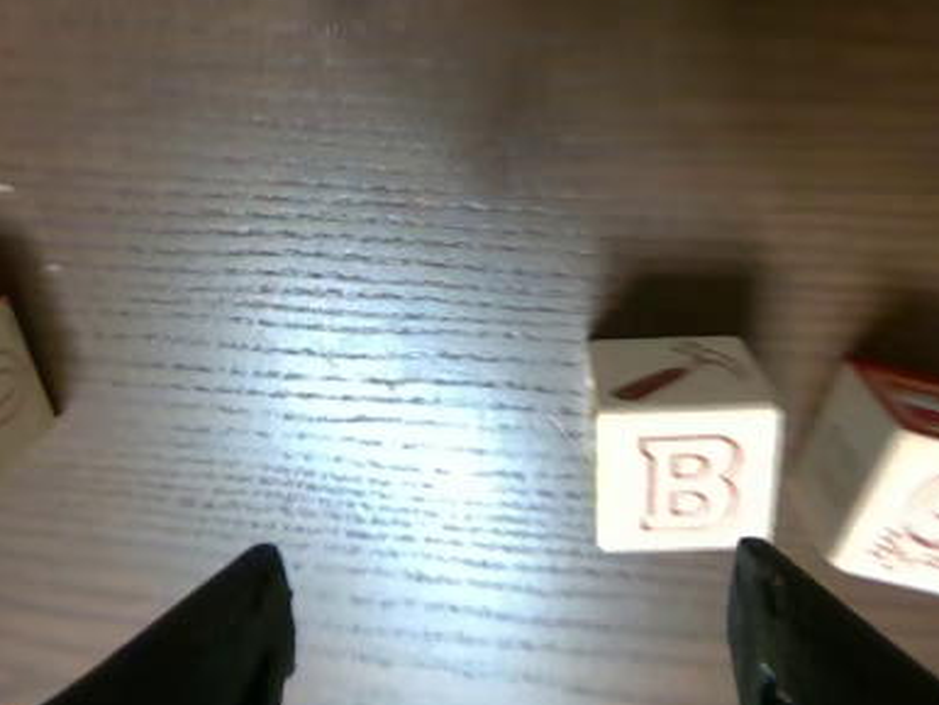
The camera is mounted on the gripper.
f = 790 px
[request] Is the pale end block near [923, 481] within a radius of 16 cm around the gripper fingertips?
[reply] yes
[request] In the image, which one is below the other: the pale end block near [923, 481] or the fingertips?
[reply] the fingertips
